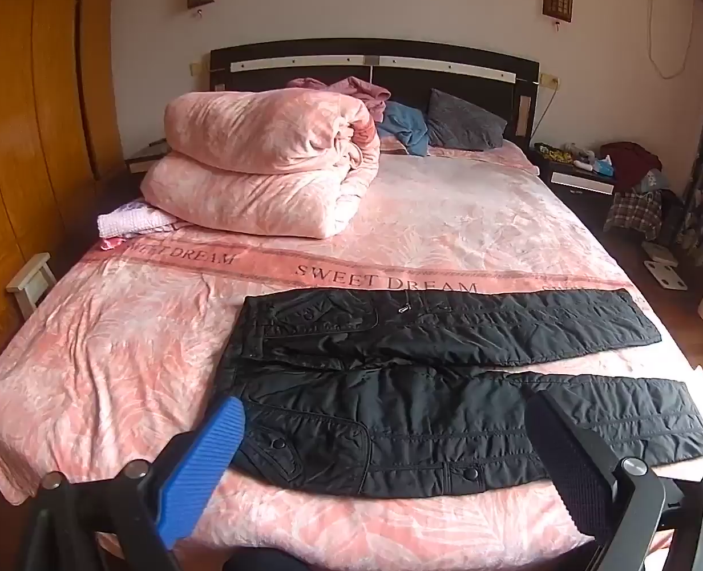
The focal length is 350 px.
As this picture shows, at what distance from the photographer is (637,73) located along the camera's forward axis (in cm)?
139.2

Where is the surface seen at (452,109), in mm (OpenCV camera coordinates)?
(523, -950, 1643)

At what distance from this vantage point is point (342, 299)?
692mm

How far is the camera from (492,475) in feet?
1.311

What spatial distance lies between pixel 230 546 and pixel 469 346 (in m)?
0.483

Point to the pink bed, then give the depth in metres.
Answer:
[99, 338], 0.614 metres

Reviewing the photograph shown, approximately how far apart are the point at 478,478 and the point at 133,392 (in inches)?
23.07

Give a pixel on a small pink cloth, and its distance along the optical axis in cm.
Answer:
(128, 221), 91.7 cm

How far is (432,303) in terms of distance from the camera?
2.246 ft

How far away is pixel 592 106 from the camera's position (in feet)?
5.309

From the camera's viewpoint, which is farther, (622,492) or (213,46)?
(213,46)

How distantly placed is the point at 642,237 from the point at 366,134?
2.181m

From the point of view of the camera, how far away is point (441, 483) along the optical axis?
0.398 meters

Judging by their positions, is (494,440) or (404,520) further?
(494,440)

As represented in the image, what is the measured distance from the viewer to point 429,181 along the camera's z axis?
128.1cm

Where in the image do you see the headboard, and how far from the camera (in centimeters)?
(374, 61), 167.2 centimeters

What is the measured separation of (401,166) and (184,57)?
1.658m

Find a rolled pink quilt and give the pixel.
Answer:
(265, 168)

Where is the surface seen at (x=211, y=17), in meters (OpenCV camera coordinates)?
(-0.906, -1.638, 1.556)

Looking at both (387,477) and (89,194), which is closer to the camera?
(387,477)

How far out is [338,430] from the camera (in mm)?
458
